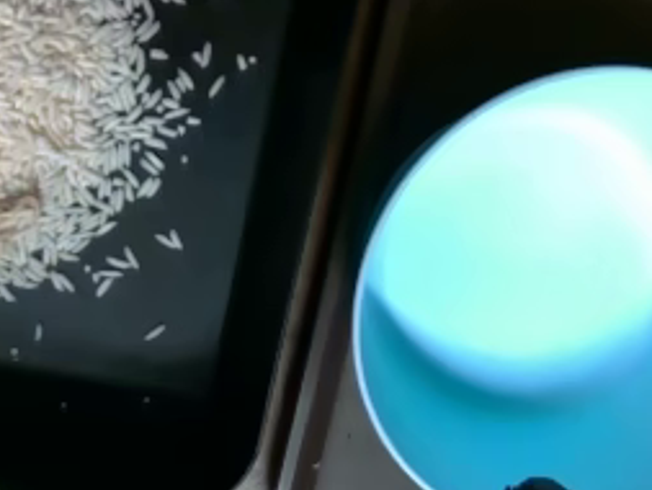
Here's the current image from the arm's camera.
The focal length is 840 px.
measured depth of the spot at pixel (650,308): 10.3 inches
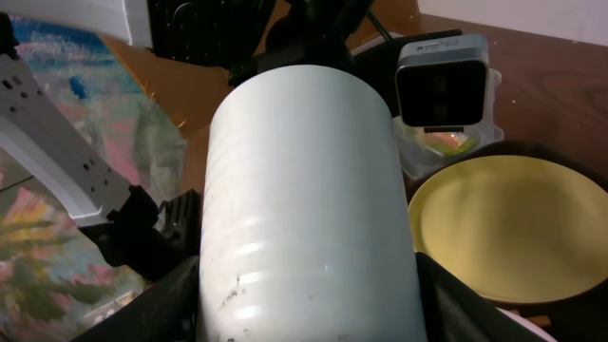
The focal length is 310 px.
measured depth of the spot at pixel (450,247): 13.1 inches
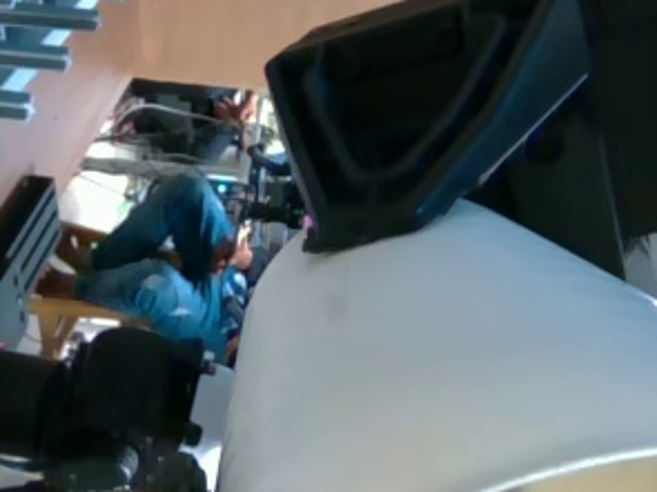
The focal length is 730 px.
measured depth of the spot at pixel (482,288): 3.5 inches
